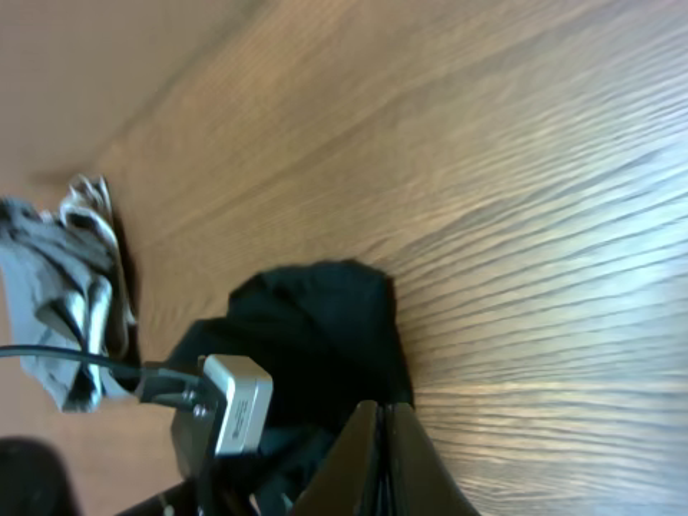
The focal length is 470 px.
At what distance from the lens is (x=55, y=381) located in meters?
0.651

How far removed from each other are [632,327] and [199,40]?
0.484m

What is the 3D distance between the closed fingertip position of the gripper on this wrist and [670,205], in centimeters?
22.7

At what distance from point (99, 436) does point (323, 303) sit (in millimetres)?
617

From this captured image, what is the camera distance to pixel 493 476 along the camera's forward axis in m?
0.317

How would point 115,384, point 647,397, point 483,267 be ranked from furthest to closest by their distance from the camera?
point 115,384, point 483,267, point 647,397

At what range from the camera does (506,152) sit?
294 mm

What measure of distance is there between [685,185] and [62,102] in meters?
0.627

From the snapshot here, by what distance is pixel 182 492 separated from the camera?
0.260m

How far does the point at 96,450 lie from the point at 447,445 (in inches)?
27.69

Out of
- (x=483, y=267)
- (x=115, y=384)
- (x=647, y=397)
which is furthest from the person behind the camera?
(x=115, y=384)

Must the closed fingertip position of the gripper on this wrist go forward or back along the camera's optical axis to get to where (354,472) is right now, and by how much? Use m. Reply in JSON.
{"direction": "back", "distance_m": 0.031}

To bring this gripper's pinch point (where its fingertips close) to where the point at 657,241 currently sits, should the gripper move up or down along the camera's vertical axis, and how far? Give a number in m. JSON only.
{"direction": "up", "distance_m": 0.044}

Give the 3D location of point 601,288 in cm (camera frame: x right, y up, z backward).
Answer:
(15.2, -1.8, -26.1)

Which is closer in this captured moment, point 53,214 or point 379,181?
point 379,181

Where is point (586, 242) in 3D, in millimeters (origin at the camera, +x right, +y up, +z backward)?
(145, 9, -265)

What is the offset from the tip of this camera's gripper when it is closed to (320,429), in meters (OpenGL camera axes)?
(-0.024, -0.090, -0.245)

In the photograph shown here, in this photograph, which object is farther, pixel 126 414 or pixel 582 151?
pixel 126 414

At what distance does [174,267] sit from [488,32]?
0.451 metres

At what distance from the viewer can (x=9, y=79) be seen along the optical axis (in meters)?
0.508

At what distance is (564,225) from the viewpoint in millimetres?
273

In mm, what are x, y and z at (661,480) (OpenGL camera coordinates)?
(179, -126, -246)

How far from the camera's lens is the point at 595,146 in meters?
0.258

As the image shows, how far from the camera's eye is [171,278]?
598 mm

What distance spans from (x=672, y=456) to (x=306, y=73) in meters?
0.388

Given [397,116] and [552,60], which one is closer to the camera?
[552,60]

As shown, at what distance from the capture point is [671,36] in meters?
0.228
